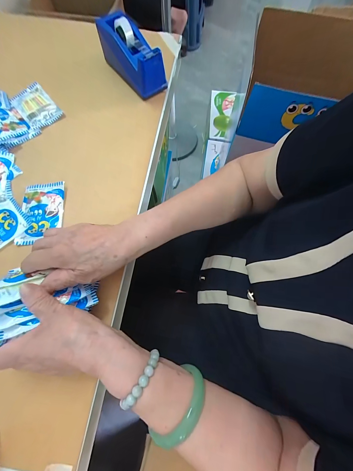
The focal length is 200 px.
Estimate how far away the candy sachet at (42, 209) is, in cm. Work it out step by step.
Edges: (45, 183), (32, 244)
Physical span ≈ 9.8 cm
Span in the image = √((45 − 32)² + (244 − 183)²) = 62 px
Depth = focal length × physical span / span in the image = 200 × 9.8 / 62 = 31.6 cm
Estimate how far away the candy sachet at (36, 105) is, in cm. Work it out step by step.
Edges: (22, 90), (51, 124)
Physical span ≈ 8.6 cm
Span in the image = √((51 − 22)² + (124 − 90)²) = 45 px
Depth = focal length × physical span / span in the image = 200 × 8.6 / 45 = 38.2 cm
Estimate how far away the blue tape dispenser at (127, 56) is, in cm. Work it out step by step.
Edges: (96, 19), (164, 90)
Physical span ≈ 18.8 cm
Span in the image = √((164 − 96)² + (90 − 19)²) = 98 px
Depth = focal length × physical span / span in the image = 200 × 18.8 / 98 = 38.4 cm
